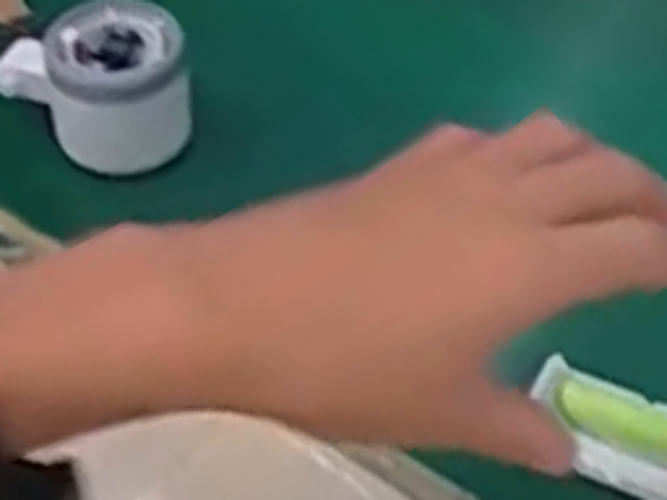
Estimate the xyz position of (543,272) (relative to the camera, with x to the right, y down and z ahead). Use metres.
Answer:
(0.052, 0.006, 0.399)

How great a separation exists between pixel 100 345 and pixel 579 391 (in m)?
0.256

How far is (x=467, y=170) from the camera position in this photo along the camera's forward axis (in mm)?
417

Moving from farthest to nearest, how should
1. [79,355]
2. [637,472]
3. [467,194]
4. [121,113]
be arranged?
1. [121,113]
2. [637,472]
3. [467,194]
4. [79,355]

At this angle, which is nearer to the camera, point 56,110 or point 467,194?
point 467,194

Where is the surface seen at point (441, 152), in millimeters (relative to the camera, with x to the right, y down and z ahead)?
(29, -26, 429)

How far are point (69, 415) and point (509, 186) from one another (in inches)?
5.06

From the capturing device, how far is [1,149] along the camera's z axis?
82.7 cm

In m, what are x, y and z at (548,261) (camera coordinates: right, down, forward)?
(0.054, 0.003, 0.401)

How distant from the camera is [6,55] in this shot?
682 millimetres

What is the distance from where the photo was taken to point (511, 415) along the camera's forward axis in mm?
399

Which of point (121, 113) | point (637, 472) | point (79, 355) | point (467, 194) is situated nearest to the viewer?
point (79, 355)

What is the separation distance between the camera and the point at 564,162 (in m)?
0.421

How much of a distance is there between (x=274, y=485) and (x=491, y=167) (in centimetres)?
17.6

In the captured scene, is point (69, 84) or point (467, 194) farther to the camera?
point (69, 84)

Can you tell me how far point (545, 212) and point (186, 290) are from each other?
100 mm

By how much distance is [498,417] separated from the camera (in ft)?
1.309

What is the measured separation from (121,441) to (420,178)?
0.185m

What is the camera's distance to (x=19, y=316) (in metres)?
0.364

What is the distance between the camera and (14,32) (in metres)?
0.696

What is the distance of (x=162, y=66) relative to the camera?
2.141 ft

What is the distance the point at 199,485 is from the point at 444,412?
17.7cm

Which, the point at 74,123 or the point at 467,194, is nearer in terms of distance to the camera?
the point at 467,194
